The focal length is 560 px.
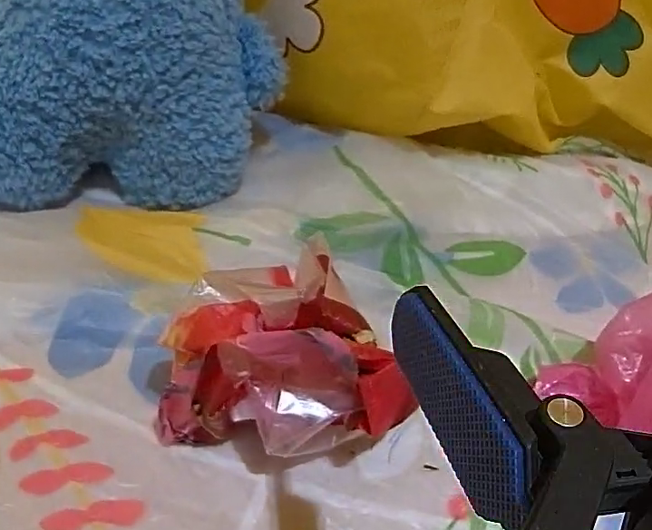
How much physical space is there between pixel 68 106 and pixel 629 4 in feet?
1.290

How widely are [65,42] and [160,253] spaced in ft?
0.357

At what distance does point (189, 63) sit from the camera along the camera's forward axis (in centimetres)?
24.7

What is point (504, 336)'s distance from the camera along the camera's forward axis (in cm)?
27.4

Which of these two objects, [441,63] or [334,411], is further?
[441,63]

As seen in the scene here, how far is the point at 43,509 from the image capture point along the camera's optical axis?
159mm

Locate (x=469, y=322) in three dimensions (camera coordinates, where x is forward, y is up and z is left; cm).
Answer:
(27.5, -3.1, -7.3)

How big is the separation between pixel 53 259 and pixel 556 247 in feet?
0.946

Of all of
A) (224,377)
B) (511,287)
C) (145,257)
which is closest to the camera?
(224,377)

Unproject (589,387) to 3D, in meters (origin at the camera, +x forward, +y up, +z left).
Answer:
(0.239, -0.062, -0.128)

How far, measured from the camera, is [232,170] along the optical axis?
11.27 inches

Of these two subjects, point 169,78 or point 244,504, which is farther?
point 169,78

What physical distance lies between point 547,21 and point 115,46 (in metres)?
0.308

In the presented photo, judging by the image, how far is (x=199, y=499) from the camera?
0.597 feet

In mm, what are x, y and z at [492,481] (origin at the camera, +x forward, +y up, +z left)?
(82, -35, -29)

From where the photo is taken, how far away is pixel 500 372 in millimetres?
94

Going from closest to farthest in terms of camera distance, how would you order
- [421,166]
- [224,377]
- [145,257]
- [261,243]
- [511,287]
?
1. [224,377]
2. [145,257]
3. [261,243]
4. [511,287]
5. [421,166]

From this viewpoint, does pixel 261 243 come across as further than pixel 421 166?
No

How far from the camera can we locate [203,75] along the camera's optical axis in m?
0.258

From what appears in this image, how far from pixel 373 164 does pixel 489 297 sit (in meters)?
0.106

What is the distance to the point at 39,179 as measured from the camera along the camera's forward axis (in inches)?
9.53

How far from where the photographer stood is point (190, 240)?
258mm

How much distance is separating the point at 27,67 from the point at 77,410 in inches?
6.16
